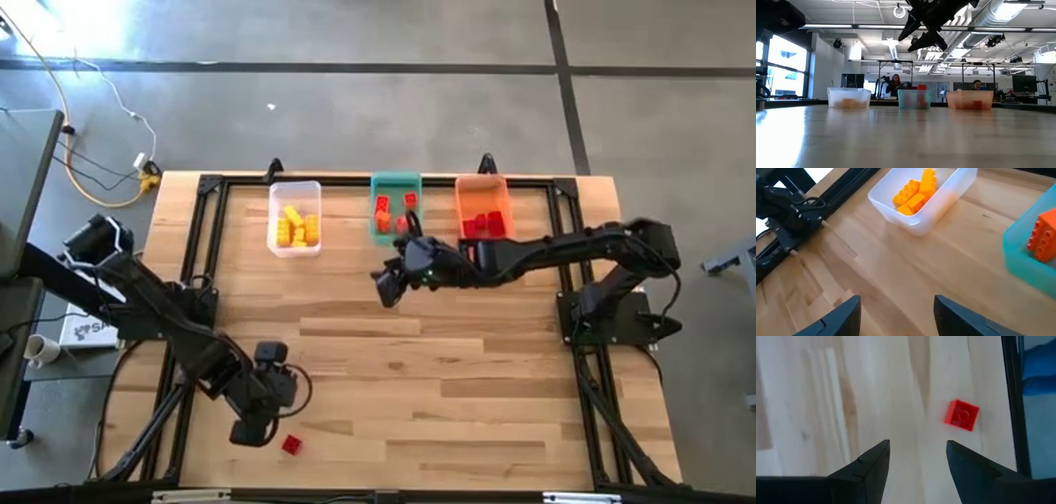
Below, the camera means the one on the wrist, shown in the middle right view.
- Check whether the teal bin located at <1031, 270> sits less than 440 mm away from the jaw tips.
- yes
